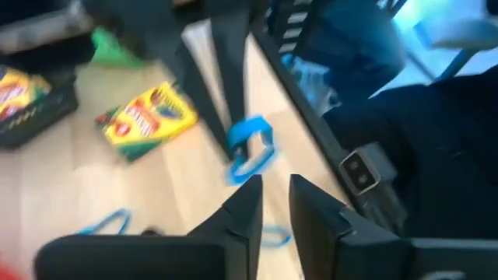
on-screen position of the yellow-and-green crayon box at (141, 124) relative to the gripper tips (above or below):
above
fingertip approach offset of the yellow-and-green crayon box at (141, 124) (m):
0.19
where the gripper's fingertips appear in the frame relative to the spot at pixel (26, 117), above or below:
below
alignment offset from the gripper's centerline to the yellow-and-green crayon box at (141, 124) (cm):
left: 14 / down: 3
